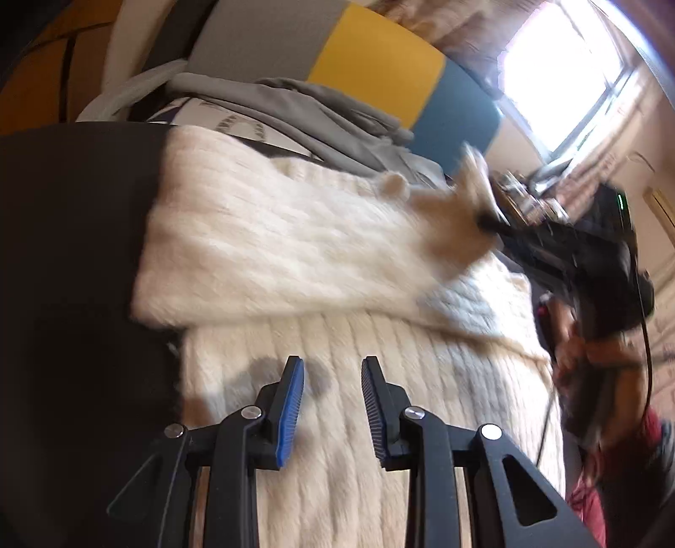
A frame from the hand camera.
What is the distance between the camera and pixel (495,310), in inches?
10.5 in.

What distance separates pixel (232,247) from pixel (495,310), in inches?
11.3 in.

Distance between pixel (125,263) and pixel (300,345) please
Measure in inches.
4.9 in.

